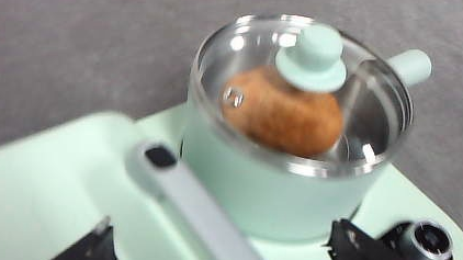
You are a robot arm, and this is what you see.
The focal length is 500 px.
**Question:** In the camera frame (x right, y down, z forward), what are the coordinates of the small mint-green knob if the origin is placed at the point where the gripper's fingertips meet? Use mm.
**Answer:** (57, -63, 204)

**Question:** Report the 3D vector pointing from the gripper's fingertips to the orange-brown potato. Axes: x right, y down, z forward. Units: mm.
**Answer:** (46, -28, 228)

